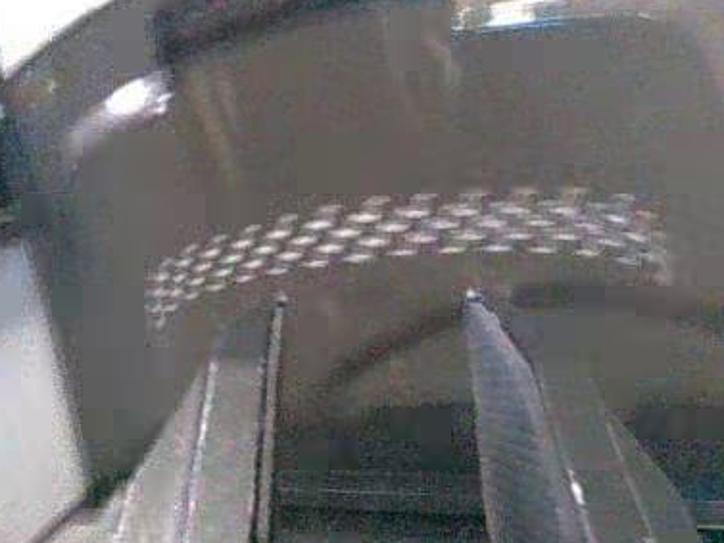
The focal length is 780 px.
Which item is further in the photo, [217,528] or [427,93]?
[427,93]

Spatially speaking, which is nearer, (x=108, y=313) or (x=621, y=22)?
(x=621, y=22)

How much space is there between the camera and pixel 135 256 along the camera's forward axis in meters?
0.425

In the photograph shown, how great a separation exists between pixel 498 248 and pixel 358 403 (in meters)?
0.113

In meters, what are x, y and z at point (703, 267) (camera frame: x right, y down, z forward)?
(0.135, -0.002, 0.321)

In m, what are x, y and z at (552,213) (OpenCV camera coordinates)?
(0.080, -0.025, 0.338)

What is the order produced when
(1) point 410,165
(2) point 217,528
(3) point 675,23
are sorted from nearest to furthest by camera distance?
(2) point 217,528 < (3) point 675,23 < (1) point 410,165

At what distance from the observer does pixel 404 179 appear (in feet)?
1.175

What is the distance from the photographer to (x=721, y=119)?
0.300 metres

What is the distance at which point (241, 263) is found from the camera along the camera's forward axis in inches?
15.93

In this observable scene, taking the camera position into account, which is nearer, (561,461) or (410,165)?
(561,461)

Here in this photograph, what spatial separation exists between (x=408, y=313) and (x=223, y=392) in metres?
0.300

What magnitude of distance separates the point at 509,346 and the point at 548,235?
257mm

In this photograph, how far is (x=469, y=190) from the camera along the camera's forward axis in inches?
13.72

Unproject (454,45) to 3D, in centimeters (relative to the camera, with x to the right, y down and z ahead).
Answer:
(3.9, -9.7, 32.9)

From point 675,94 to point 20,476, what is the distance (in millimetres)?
536

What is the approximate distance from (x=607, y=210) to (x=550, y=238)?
0.027 m

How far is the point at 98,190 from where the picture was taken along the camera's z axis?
420 millimetres

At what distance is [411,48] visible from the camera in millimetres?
336

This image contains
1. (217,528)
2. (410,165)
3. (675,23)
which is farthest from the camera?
(410,165)

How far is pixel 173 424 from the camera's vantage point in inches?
3.22

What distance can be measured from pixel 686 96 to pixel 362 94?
133mm

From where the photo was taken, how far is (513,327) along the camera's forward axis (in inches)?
3.81
